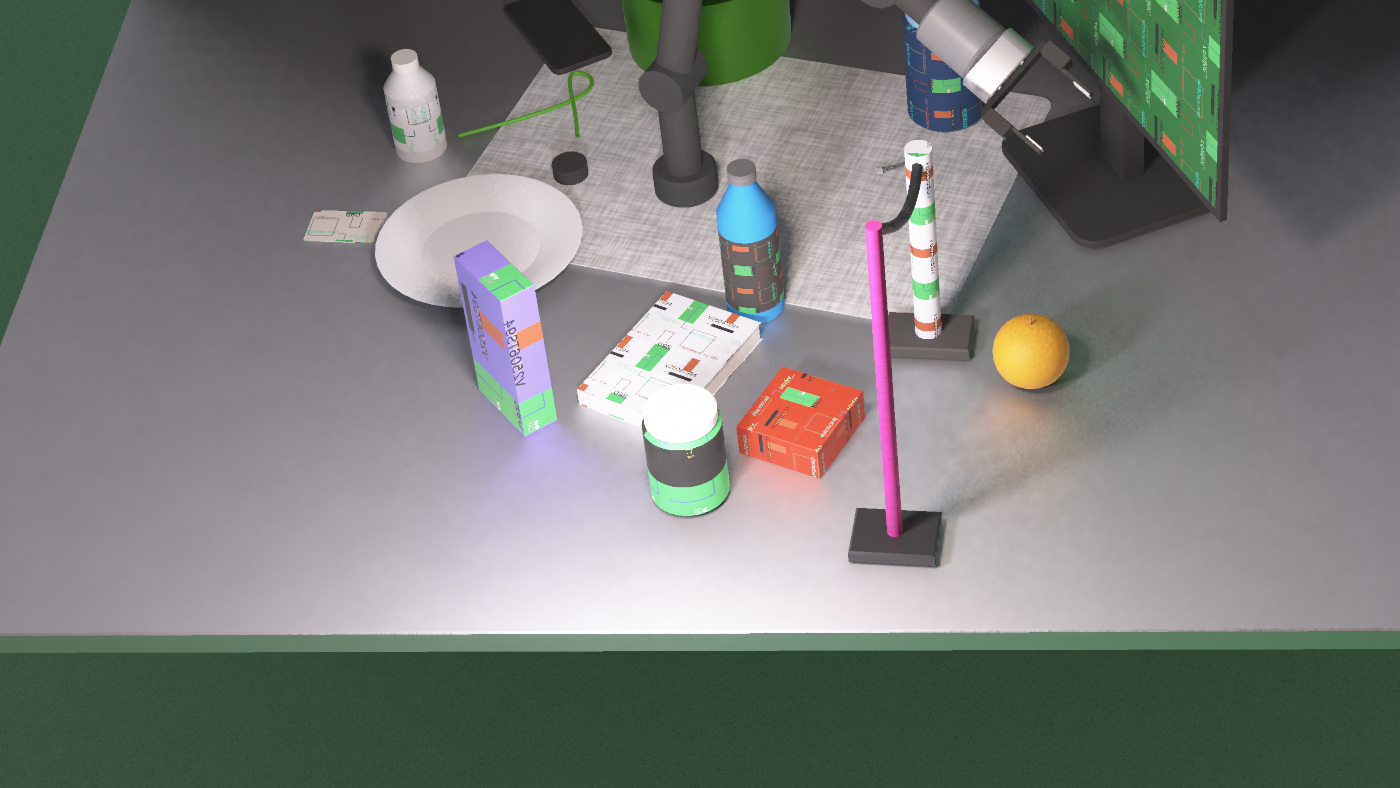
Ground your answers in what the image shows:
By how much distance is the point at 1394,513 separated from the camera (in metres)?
2.898

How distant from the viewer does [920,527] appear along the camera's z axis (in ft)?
9.583

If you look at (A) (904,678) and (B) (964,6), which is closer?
(B) (964,6)

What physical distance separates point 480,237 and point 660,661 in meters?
0.786

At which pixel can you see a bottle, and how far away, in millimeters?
[749,246], 3118 millimeters

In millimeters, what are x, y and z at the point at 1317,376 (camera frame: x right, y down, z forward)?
(626, -18, 3050)

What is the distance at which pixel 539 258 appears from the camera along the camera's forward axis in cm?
329.5

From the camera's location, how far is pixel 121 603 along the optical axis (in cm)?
297.0

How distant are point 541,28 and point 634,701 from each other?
2.856ft

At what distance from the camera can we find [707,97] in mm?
3494

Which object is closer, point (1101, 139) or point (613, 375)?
point (613, 375)

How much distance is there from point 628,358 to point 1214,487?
62.2 cm

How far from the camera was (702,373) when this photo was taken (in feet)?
10.190

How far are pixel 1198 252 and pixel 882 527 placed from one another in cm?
53.4

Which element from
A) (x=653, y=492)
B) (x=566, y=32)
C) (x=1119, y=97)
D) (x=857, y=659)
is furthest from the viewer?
(x=857, y=659)

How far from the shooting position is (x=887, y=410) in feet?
9.197

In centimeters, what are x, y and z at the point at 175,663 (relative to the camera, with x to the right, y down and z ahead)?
(-69.3, 35.6, 397.2)

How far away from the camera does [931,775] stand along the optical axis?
12.170 ft

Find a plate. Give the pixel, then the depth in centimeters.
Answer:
(470, 219), 336.1 centimeters
